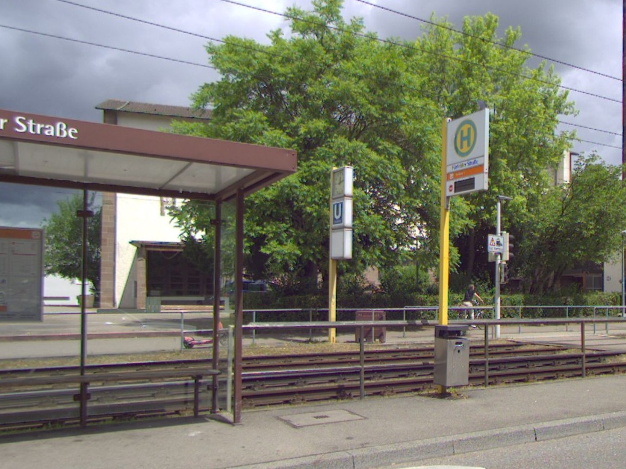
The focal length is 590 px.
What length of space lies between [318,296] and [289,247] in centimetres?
362

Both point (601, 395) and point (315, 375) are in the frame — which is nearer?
point (601, 395)

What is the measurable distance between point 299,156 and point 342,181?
3060 mm

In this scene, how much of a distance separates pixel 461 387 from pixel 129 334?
37.3ft

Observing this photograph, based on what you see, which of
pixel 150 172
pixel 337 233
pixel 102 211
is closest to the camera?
pixel 150 172

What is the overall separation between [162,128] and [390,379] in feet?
18.7

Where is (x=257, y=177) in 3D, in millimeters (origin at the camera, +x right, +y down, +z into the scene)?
(-488, -498, 5553)

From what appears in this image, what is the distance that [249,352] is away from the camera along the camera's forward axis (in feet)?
42.1

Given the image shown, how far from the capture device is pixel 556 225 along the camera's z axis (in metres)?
25.4

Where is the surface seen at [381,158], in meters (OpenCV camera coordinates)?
(2.13, -2.22, 18.22)

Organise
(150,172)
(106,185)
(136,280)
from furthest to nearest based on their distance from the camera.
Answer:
1. (136,280)
2. (106,185)
3. (150,172)

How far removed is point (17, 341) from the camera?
1477 cm

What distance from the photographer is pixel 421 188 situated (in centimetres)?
1924

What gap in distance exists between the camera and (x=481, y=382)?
309 inches

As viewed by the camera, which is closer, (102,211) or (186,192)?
(186,192)

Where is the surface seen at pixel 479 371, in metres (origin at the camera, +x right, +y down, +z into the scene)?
(2.85, 2.25, 9.79)

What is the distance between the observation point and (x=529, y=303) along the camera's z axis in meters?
24.2

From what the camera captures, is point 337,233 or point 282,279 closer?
point 337,233

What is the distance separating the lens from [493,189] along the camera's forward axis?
910 inches

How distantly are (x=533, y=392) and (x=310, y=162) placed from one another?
11.4 meters

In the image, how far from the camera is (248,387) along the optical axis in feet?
29.9

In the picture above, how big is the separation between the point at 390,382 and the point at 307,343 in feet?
19.9

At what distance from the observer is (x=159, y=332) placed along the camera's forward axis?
1698cm
